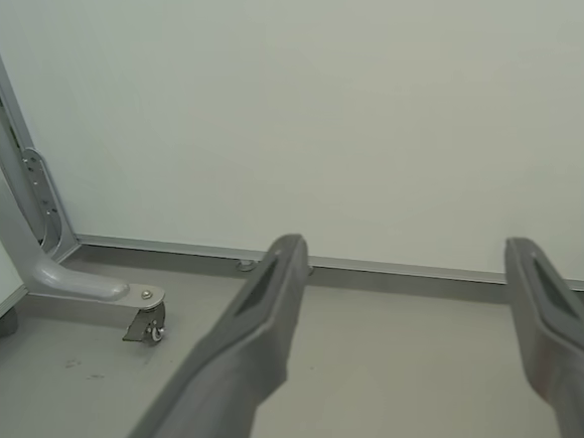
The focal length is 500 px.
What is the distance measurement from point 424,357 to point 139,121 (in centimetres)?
53.6

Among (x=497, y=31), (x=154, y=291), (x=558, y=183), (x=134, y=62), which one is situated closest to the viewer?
(x=497, y=31)

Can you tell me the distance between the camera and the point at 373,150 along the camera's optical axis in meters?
0.67

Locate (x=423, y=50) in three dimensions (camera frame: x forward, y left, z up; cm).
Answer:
(58.0, -15.9, 20.5)

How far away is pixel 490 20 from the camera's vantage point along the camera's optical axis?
1.761ft

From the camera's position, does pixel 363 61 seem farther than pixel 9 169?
No

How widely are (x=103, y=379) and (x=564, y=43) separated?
752mm

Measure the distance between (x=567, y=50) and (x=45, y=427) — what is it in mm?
802

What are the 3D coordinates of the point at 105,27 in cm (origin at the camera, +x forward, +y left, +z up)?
(69.7, 24.2, 25.2)

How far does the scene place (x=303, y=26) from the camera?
24.12 inches

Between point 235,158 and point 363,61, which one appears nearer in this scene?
point 363,61

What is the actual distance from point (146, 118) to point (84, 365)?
0.37 metres

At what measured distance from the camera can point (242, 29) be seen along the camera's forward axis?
2.097 ft

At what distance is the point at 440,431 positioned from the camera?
597 millimetres

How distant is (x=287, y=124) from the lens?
2.271ft

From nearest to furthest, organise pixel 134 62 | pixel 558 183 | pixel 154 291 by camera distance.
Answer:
pixel 558 183
pixel 134 62
pixel 154 291

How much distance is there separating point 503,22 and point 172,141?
1.598 feet

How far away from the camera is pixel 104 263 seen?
987mm

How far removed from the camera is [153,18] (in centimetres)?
66.8

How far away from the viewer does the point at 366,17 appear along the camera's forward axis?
582 millimetres

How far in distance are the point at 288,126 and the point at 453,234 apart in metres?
0.28

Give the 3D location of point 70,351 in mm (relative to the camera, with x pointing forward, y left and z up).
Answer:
(806, 323, -198)
